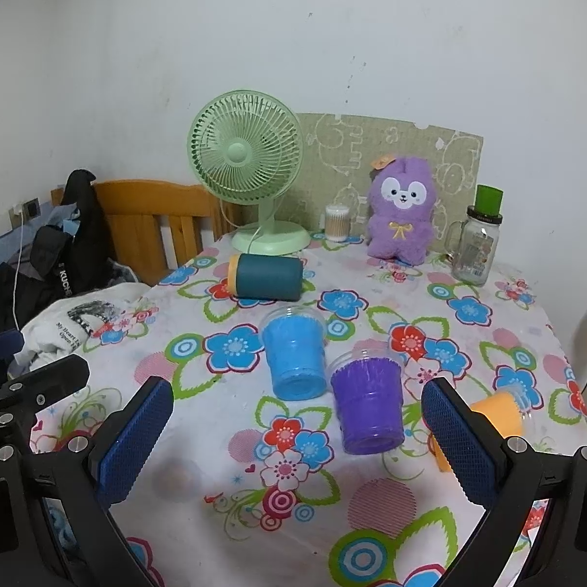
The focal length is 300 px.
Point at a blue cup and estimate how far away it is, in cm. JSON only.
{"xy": [292, 331], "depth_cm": 30.1}
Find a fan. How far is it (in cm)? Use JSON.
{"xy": [243, 137], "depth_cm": 45.2}
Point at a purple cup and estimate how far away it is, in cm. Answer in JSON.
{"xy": [365, 379], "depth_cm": 24.6}
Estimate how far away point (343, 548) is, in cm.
16.7
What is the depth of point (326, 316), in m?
0.427
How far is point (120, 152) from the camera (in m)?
0.780
